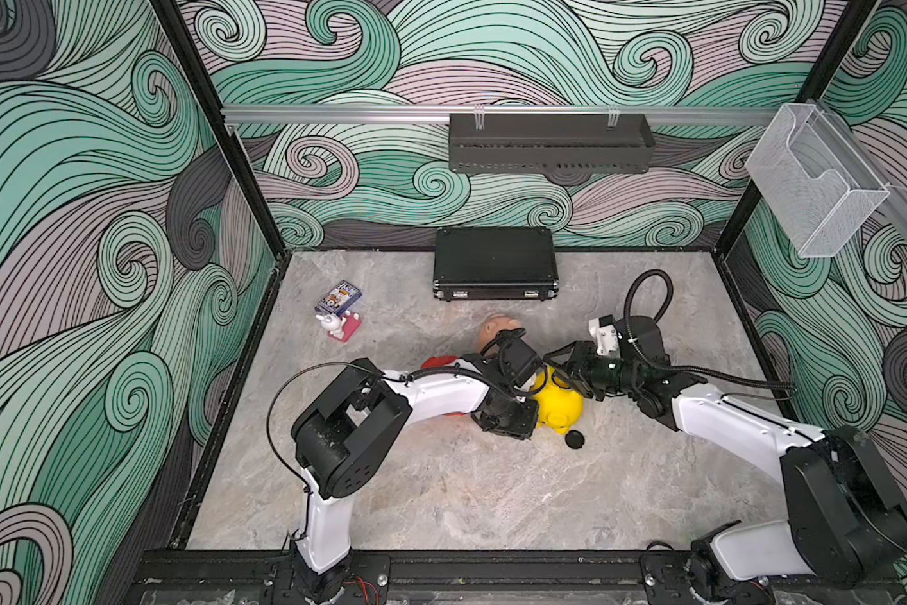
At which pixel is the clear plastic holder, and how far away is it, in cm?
(809, 178), 81.7 cm
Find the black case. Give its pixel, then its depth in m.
(480, 263), 1.164 m
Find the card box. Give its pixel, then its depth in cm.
(344, 294), 112.2 cm
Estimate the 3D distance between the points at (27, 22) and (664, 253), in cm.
127.5
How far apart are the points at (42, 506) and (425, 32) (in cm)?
92.7
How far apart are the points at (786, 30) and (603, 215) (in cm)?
51.5
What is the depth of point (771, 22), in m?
0.849
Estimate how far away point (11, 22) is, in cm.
56.1
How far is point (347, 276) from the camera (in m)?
1.175
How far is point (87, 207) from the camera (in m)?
0.670
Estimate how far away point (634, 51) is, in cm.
89.2
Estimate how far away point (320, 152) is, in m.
1.064
